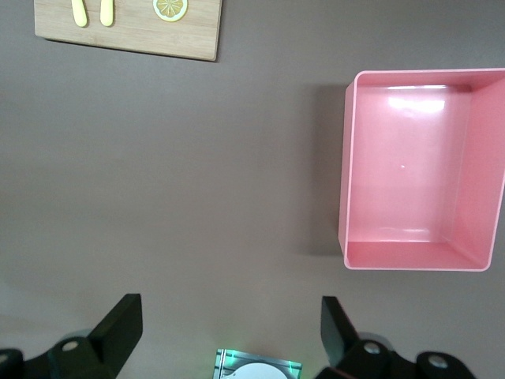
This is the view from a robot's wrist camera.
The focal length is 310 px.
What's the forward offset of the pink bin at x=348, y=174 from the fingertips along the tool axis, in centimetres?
33.6

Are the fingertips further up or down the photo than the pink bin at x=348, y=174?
down

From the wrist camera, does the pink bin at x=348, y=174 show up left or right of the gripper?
right

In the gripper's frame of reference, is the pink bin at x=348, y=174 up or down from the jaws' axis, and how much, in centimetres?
up 4.8

